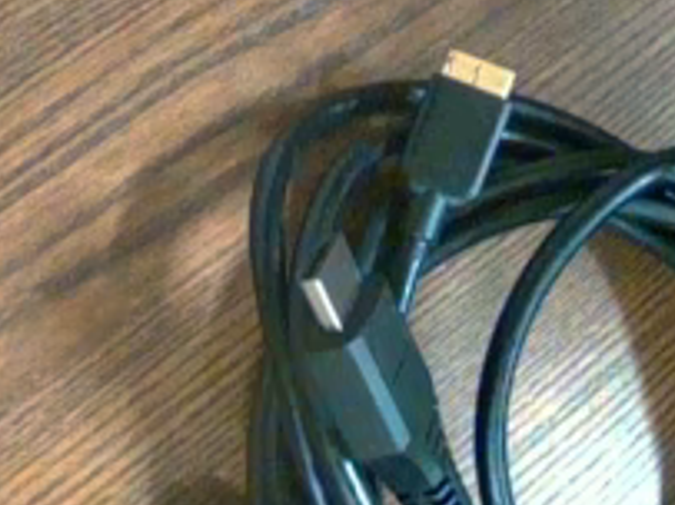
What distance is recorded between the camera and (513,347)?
0.189m

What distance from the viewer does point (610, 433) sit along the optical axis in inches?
8.42

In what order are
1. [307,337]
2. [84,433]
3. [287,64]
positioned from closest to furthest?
[307,337], [84,433], [287,64]

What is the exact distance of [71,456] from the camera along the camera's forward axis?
0.184 meters

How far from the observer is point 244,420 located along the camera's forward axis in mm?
194

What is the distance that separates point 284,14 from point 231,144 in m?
0.028

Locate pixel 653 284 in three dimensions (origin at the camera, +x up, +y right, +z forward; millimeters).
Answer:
(-6, 62, 222)

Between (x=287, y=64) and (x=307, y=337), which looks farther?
(x=287, y=64)

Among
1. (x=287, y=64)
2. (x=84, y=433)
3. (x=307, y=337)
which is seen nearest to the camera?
(x=307, y=337)

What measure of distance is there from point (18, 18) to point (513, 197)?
9.6 centimetres

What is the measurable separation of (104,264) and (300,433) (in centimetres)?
4.7

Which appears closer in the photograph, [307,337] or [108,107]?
[307,337]

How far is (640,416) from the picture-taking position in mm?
216

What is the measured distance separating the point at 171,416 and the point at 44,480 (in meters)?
0.024

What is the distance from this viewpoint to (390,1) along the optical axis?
0.214m

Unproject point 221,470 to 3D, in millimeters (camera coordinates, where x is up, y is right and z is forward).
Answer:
(-38, -21, 191)

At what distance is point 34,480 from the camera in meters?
0.182

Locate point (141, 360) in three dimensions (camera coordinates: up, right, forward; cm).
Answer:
(-1.9, -3.5, 19.0)

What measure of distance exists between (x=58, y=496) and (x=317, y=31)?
9.9 cm

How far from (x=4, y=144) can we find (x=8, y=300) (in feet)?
0.092

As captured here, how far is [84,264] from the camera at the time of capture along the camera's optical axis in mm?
189

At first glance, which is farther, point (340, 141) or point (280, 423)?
point (340, 141)

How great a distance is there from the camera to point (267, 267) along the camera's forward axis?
0.175 metres
